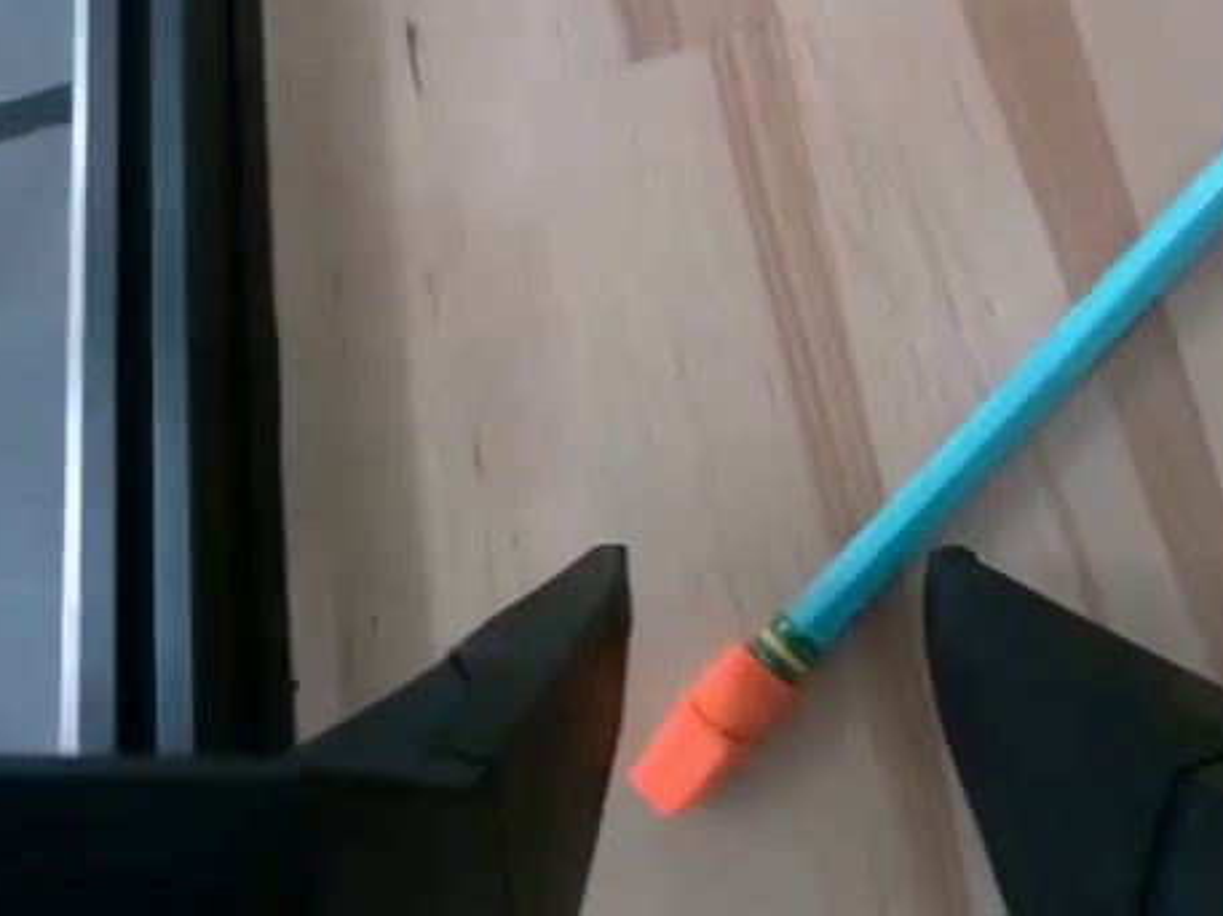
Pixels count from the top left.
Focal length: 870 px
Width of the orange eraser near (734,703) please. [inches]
0.4 in
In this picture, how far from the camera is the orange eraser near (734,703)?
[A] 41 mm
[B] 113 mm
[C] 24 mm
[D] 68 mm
B
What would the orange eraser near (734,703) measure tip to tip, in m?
0.024 m
